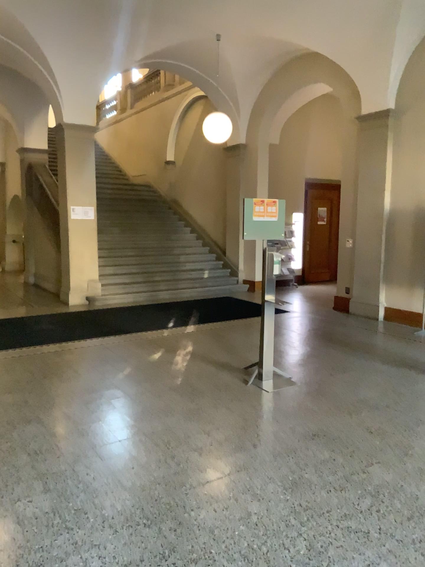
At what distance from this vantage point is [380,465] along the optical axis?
3.09 m

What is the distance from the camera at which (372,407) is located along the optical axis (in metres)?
4.05

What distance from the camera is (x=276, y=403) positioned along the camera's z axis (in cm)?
412

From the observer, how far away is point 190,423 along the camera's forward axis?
12.1 feet

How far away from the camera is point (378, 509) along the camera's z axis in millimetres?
2629

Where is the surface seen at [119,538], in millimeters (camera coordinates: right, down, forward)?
(-459, 1301, 2359)

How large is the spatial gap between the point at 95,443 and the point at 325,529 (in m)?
1.67

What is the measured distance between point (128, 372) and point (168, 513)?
96.8 inches

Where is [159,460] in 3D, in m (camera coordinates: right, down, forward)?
(-0.34, 1.21, 3.11)

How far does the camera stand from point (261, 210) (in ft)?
15.0

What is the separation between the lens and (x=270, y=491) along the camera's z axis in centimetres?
278

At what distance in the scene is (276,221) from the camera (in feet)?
15.3

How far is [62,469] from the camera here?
9.78 feet

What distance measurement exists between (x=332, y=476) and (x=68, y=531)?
1.58 m

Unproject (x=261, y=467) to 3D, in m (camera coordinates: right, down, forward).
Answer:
(0.32, 1.23, 3.05)
